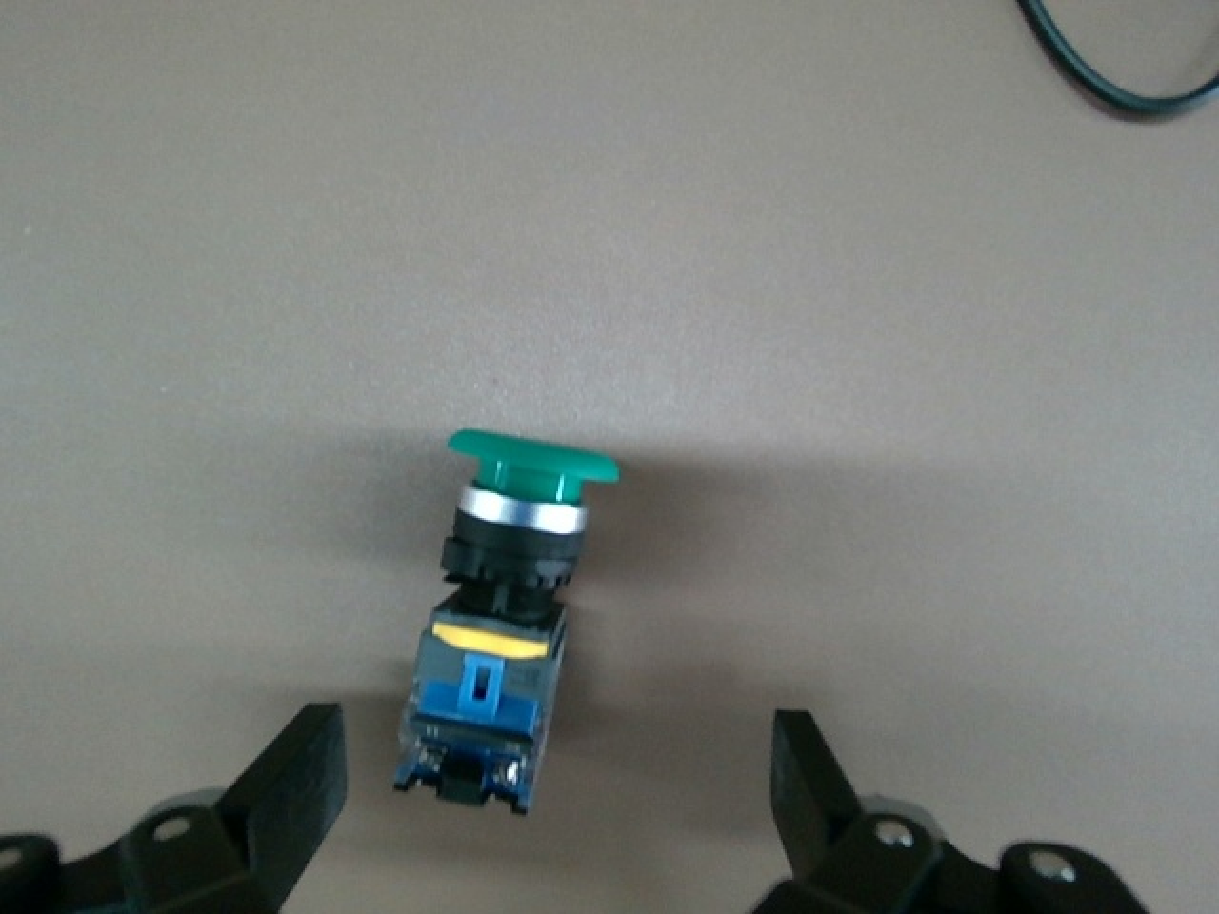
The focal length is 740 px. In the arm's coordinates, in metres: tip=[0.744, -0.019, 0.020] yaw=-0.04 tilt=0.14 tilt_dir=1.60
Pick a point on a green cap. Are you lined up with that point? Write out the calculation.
Green cap: pixel (519, 467)
Going straight down, the gripper lands at: (571, 697)
Gap right in the image: about -0.008 m
Gap up in the image: about 0.059 m
Image right, in the arm's axes = (cos(yaw), sin(yaw)) = (cos(-0.04), sin(-0.04)) = (0.999, -0.040)
Image up, in the arm's axes = (-sin(yaw), cos(yaw)) = (0.040, 0.999)
Move = gap right * image right + gap up * image up = -0.008 * (0.999, -0.040) + 0.059 * (0.040, 0.999) = (-0.006, 0.059) m
Goal = tip + move = (0.744, -0.019) + (-0.006, 0.059) = (0.738, 0.040) m
Length of the move = sqrt((-0.006)^2 + 0.059^2) = 0.059 m
Lined up (within 0.02 m)? 0.059 >= 0.02, so no
